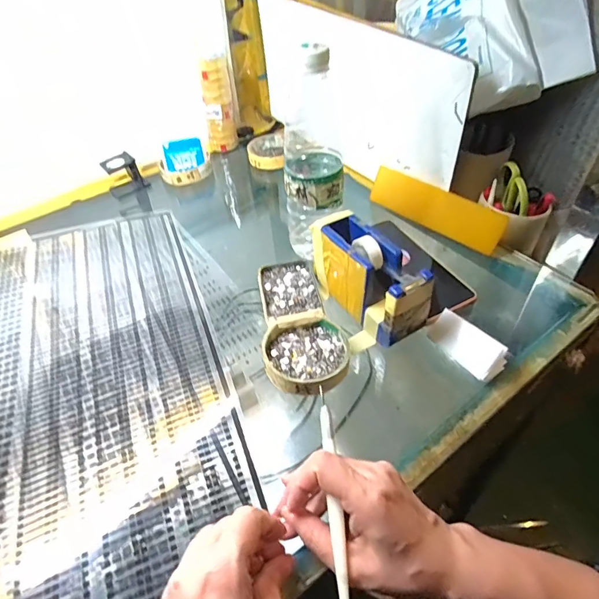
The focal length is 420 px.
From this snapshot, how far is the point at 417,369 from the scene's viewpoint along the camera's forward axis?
2.611 ft

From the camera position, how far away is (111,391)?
39.0 centimetres

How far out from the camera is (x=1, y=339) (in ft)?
1.46

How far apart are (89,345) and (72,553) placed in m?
0.20

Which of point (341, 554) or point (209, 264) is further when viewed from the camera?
point (209, 264)

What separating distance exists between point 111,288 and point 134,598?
0.32m

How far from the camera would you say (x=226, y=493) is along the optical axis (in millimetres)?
325

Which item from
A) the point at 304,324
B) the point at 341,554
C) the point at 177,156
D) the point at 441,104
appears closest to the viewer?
the point at 341,554

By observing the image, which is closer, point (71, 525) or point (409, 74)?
point (71, 525)

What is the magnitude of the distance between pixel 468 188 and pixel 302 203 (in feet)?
0.84

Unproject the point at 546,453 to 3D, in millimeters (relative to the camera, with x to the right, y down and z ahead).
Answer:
(597, 372, 1021)

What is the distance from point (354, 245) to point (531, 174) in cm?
30.1

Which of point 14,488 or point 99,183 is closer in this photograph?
point 14,488

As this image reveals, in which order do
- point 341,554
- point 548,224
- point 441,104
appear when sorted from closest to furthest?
point 341,554, point 441,104, point 548,224

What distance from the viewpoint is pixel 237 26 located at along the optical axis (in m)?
0.71

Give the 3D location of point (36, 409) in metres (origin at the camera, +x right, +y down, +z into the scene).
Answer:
(-0.238, 0.099, 0.382)

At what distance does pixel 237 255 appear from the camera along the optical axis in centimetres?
80.1

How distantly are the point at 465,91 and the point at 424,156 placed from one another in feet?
0.33

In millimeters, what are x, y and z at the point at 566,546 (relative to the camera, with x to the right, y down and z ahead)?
(651, 600, 1029)

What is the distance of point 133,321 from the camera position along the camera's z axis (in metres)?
0.45

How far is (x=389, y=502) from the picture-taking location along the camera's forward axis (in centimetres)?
26.6

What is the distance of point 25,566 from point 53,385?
155 mm

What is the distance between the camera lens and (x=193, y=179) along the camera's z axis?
66.9 cm
